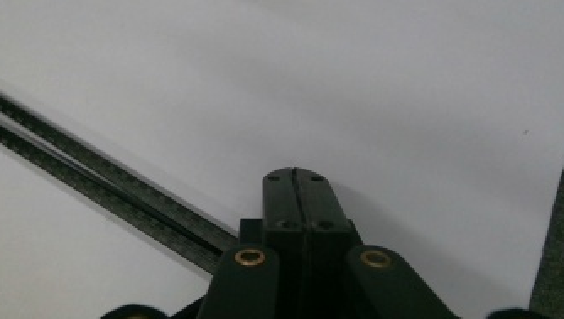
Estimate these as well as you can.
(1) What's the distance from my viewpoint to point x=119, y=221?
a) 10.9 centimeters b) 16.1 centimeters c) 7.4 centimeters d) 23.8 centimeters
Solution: a
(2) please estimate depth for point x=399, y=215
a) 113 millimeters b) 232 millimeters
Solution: a
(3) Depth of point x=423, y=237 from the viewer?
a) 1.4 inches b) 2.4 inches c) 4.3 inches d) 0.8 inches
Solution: c
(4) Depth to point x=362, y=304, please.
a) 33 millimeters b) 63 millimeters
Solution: b
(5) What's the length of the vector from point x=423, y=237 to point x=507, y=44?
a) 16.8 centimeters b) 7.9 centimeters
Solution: b
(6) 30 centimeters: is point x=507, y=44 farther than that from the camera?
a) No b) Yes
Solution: a
